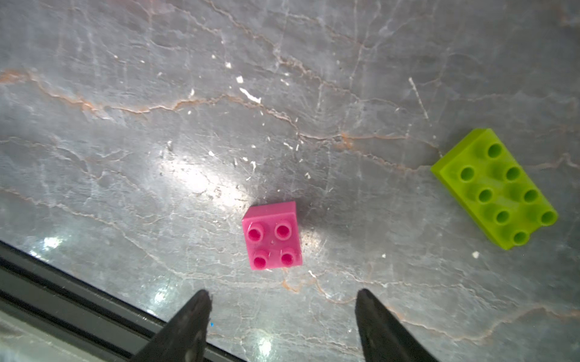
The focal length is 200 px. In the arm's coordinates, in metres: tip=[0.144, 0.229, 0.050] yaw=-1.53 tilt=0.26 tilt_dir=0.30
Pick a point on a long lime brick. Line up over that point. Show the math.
Long lime brick: pixel (494, 188)
Going straight down, the gripper lands at: (288, 267)
Error right in the image ≈ 0.112 m
Error up in the image ≈ 0.043 m
Image right, in the arm's axes = (cos(yaw), sin(yaw)) = (cos(-1.53), sin(-1.53)) = (0.041, -0.999)
Image up, in the arm's axes = (-sin(yaw), cos(yaw)) = (0.999, 0.041)
Move = error right × image right + error up × image up = 0.112 × (0.041, -0.999) + 0.043 × (0.999, 0.041) = (0.048, -0.110) m
Target = tip + move = (0.144, 0.229) + (0.048, -0.110) = (0.192, 0.119) m
Distance to move = √(0.048² + (-0.110)²) = 0.120 m
Lined up before the move (within 0.02 m)? 0.120 ≥ 0.02, so no
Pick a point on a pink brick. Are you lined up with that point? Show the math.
Pink brick: pixel (272, 235)
Going straight down, the gripper lands at: (288, 267)
Error right in the image ≈ -0.009 m
Error up in the image ≈ 0.015 m
Image right, in the arm's axes = (cos(yaw), sin(yaw)) = (cos(-1.53), sin(-1.53)) = (0.041, -0.999)
Image up, in the arm's axes = (-sin(yaw), cos(yaw)) = (0.999, 0.041)
Move = error right × image right + error up × image up = -0.009 × (0.041, -0.999) + 0.015 × (0.999, 0.041) = (0.015, 0.010) m
Target = tip + move = (0.144, 0.229) + (0.015, 0.010) = (0.159, 0.239) m
Distance to move = √(0.015² + 0.010²) = 0.018 m
Lined up (within 0.02 m)? 0.018 < 0.02, so yes
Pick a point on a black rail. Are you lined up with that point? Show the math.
Black rail: pixel (62, 301)
Going straight down, the gripper lands at: (288, 267)
Error right in the image ≈ -0.178 m
Error up in the image ≈ -0.053 m
Image right, in the arm's axes = (cos(yaw), sin(yaw)) = (cos(-1.53), sin(-1.53)) = (0.041, -0.999)
Image up, in the arm's axes = (-sin(yaw), cos(yaw)) = (0.999, 0.041)
Move = error right × image right + error up × image up = -0.178 × (0.041, -0.999) + (-0.053) × (0.999, 0.041) = (-0.060, 0.176) m
Target = tip + move = (0.144, 0.229) + (-0.060, 0.176) = (0.084, 0.405) m
Distance to move = √((-0.060)² + 0.176²) = 0.186 m
Lined up (within 0.02 m)? 0.186 ≥ 0.02, so no
